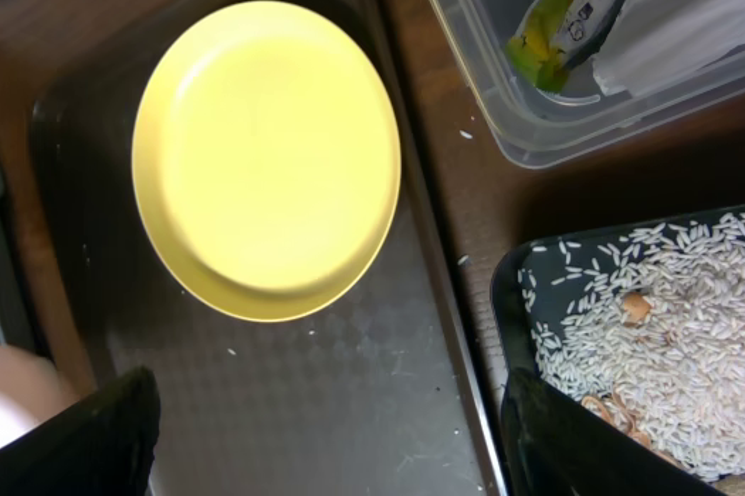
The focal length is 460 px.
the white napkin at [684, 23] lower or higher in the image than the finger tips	higher
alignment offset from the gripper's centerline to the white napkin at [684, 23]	right by 12.6cm, then up by 7.4cm
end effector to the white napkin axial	10.7cm
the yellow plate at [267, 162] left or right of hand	left
